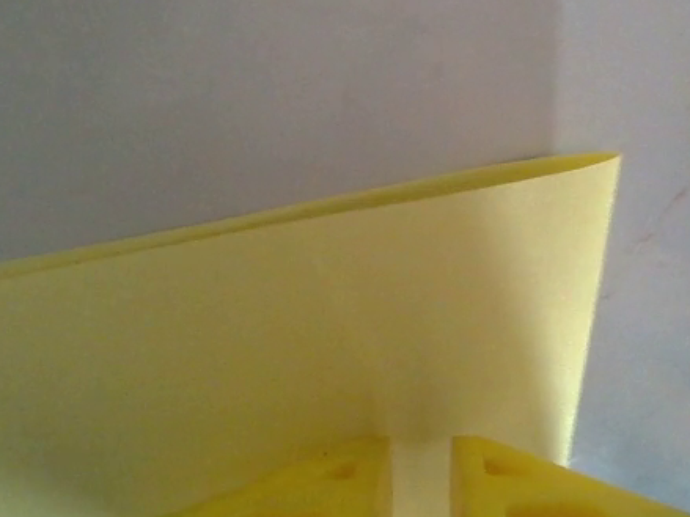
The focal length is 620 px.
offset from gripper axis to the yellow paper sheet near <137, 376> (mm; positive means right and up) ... (-33, +27)
